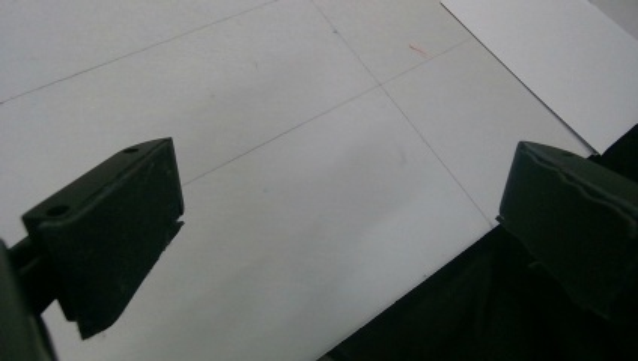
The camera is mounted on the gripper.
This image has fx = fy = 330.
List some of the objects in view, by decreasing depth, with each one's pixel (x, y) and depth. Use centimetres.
white paper sheet: [578, 62], 22.6 cm
black cloth: [494, 301], 16.0 cm

